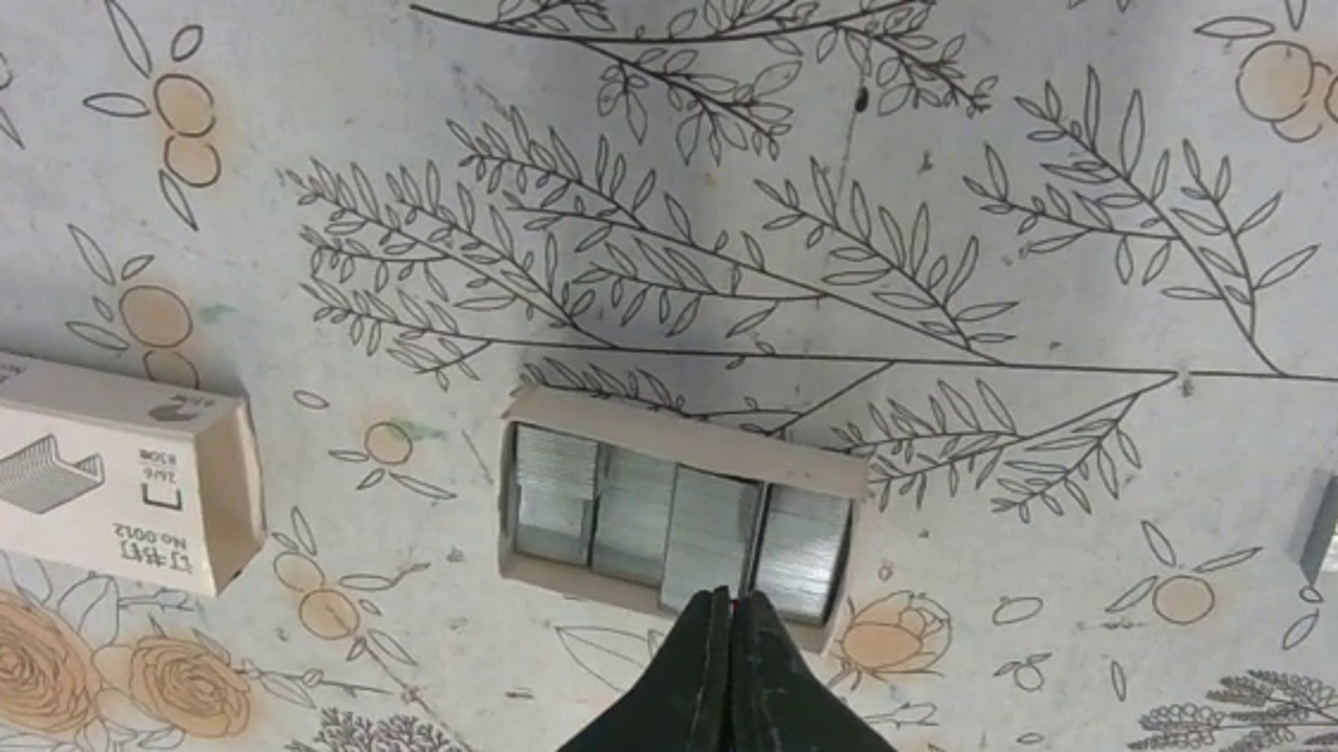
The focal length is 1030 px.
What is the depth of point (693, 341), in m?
0.156
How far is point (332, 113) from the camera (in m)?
0.148
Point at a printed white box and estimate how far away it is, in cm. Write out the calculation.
Position in the image: (86, 470)
Edges: (59, 561), (95, 372)
Size in the image = sqrt((95 - 59)^2 + (561 - 372)^2) = 192 px
Physical size: about 3.4 cm
Depth = focal length * physical size / size in the image = 1030 * 3.4 / 192 = 18.2 cm
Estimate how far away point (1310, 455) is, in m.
0.148
